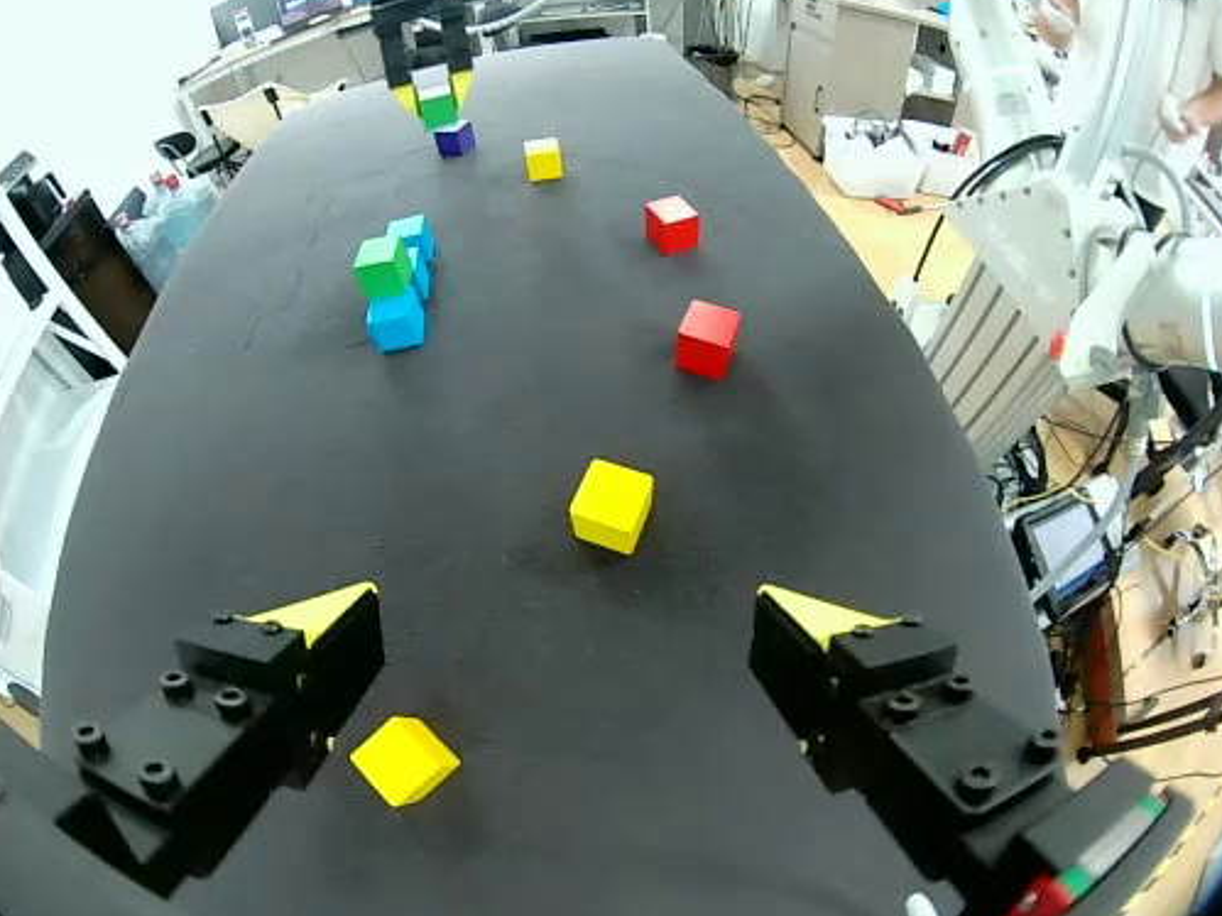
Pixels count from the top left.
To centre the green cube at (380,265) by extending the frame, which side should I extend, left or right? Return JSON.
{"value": "left"}
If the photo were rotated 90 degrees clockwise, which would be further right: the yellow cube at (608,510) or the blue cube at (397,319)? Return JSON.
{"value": "the blue cube"}
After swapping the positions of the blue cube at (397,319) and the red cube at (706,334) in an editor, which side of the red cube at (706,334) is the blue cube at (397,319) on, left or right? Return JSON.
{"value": "right"}
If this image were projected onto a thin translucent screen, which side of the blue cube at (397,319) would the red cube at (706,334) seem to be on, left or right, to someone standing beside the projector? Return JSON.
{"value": "right"}
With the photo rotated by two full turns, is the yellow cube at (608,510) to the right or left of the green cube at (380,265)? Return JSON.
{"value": "right"}
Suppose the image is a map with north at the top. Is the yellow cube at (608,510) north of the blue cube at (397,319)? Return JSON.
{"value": "no"}
